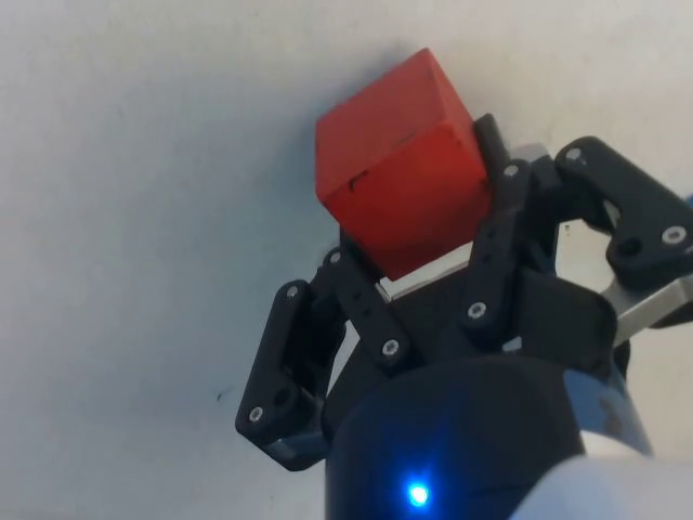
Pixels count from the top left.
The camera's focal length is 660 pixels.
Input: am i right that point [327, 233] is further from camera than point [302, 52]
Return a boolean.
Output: True
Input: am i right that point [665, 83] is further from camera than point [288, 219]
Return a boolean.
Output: False
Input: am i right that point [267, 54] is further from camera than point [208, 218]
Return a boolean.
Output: False
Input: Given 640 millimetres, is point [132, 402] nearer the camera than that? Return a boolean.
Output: True
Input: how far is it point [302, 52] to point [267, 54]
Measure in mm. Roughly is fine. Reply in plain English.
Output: I get 13 millimetres.
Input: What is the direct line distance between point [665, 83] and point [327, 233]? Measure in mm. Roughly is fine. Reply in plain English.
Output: approx 155 millimetres
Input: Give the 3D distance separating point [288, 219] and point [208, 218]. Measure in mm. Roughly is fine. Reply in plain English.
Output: It's about 37 millimetres.
